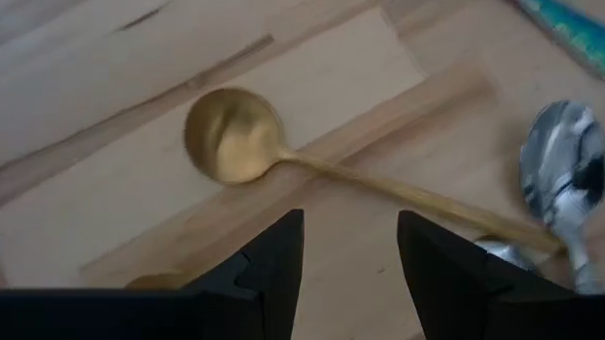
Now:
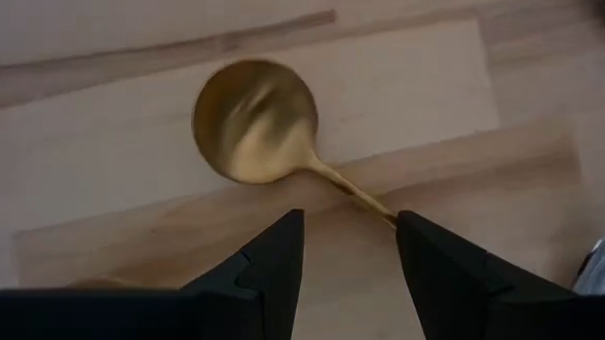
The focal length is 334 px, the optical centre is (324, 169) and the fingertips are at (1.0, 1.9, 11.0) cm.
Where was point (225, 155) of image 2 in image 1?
[214, 167]
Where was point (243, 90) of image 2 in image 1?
[211, 115]
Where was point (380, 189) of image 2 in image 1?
[345, 154]
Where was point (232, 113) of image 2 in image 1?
[209, 135]
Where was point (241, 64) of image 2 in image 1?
[207, 95]
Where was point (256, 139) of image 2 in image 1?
[233, 148]
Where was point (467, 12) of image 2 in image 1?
[371, 3]
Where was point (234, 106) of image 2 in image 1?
[209, 129]
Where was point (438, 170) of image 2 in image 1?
[386, 125]
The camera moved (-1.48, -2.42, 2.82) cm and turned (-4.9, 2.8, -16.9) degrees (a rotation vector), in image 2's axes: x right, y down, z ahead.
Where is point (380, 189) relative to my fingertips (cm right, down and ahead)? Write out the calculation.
Match in image 1: (345, 154)
Lens distortion: small
Corrected for the turn = (345, 154) rotated by (4.9, -2.8, 16.9) degrees = (337, 130)
Shift in y = 130 - 189 = -59 px
Pixels from centre = 130 - 169 = -39 px
Depth = (focal length * move down - pixels from centre * move ahead) / shift = (334 * (-2.42) - (-39) * 2.82) / (-59) = (-808.28 - (-109.98)) / (-59) = -698.3 / (-59) = 11.8 cm
Right of the camera = (x - centre x) * depth / focal length = (380 - 324) * 11.8 / 334 = 2.0 cm
Down from the camera = (y - centre y) * depth / focal length = (189 - 169) * 11.8 / 334 = 0.7 cm
Offset = (right, down, depth) - fingertips = (2.0, 0.7, 11.8) - (1.0, 1.9, 11.0) = (1.0, -1.2, 0.8) cm
Between the fingers? maybe
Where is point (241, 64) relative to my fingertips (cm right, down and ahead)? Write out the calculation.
Match in image 1: (207, 95)
Lens distortion: small
Corrected for the turn = (207, 95) rotated by (4.9, -2.8, 16.9) degrees = (217, 28)
Shift in y = 28 - 64 = -36 px
Pixels from centre = 28 - 169 = -141 px
Depth = (focal length * move down - pixels from centre * move ahead) / shift = (334 * (-2.42) - (-141) * 2.82) / (-36) = (-808.28 - (-397.62)) / (-36) = -410.66 / (-36) = 11.4 cm
Right of the camera = (x - centre x) * depth / focal length = (241 - 324) * 11.4 / 334 = -2.8 cm
Down from the camera = (y - centre y) * depth / focal length = (64 - 169) * 11.4 / 334 = -3.6 cm
Offset = (right, down, depth) - fingertips = (-2.8, -3.6, 11.4) - (1.0, 1.9, 11.0) = (-3.8, -5.5, 0.4) cm
Between the fingers? no
